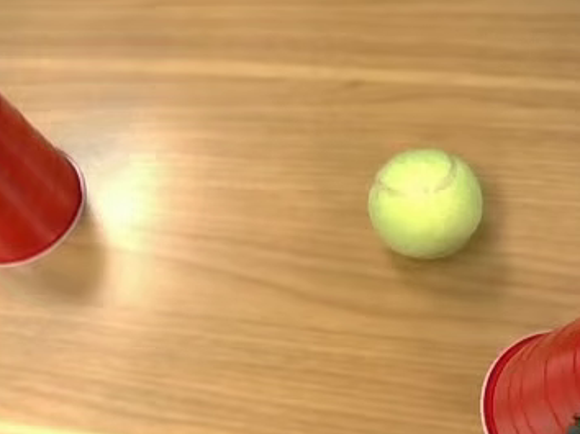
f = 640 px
Checking: how far is the tennis ball from my camera right now? Round it. Maybe 35 cm.
width check, the tennis ball vs 10 cm: is it wider no
